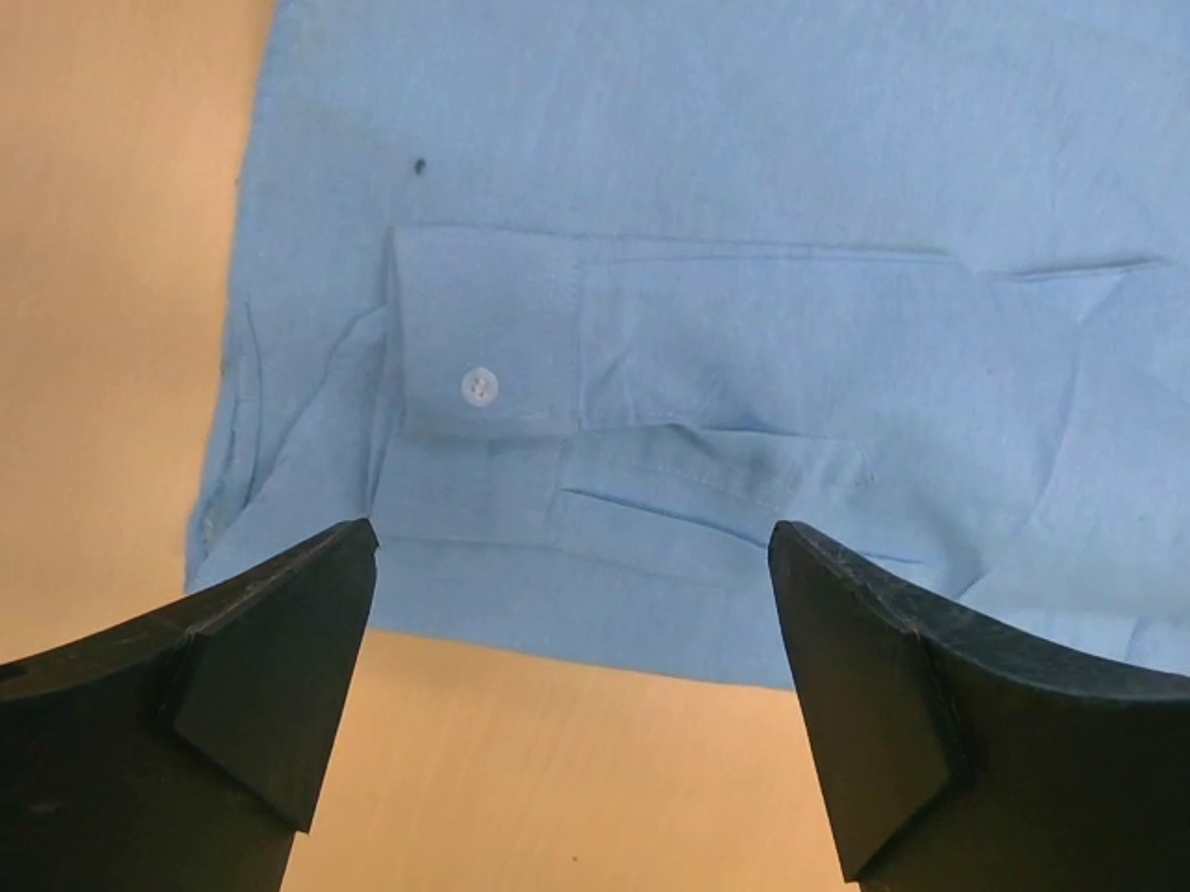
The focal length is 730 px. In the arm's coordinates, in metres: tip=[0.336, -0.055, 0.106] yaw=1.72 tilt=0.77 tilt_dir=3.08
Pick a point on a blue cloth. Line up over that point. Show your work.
Blue cloth: pixel (757, 261)
Where the gripper would land: (527, 468)
Error right in the picture ≈ 0.074 m
Error up in the picture ≈ 0.066 m
Picture right, in the arm's axes = (cos(yaw), sin(yaw)) = (cos(1.72), sin(1.72)) = (-0.149, 0.989)
Picture up, in the arm's axes = (-sin(yaw), cos(yaw)) = (-0.989, -0.149)
Move = error right · picture right + error up · picture up = 0.074 · (-0.149, 0.989) + 0.066 · (-0.989, -0.149) = (-0.076, 0.063) m
Target = tip + move = (0.336, -0.055) + (-0.076, 0.063) = (0.260, 0.008) m
Length of the move = √((-0.076)² + 0.063²) = 0.099 m
Lined up already (within 0.02 m)? 0.099 ≥ 0.02, so no
